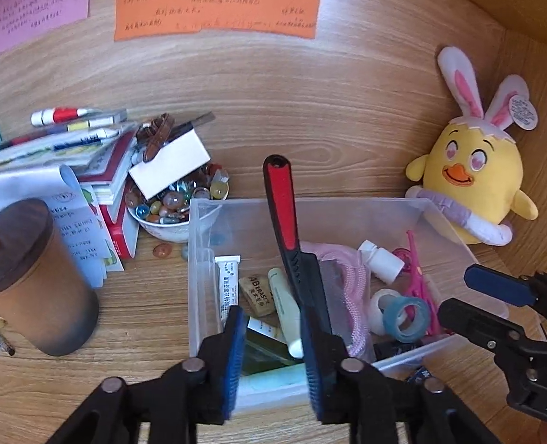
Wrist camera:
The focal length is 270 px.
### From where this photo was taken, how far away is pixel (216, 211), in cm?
It's about 23.3 cm away.

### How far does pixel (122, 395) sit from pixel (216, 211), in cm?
Around 18.6 cm.

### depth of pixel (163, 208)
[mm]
That's 244 mm.

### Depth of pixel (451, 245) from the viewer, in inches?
Estimated at 9.5 in.

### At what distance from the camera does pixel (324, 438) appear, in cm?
Close to 15.2 cm.

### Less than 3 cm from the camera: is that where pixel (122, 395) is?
No

